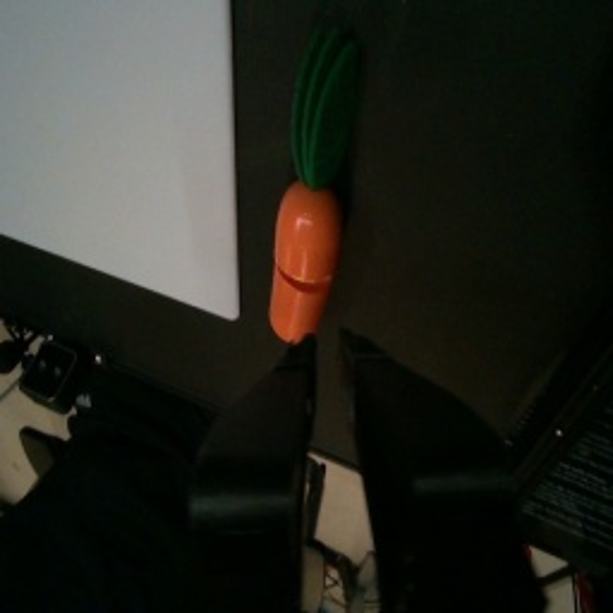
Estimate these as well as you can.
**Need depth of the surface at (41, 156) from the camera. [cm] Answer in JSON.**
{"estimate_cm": 26.4}

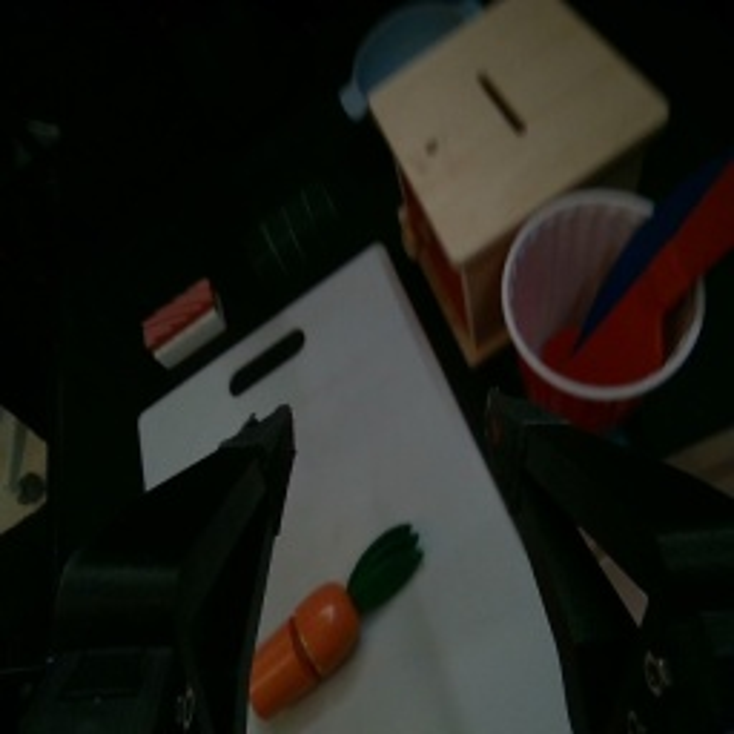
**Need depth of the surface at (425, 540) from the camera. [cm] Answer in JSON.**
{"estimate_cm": 31.7}

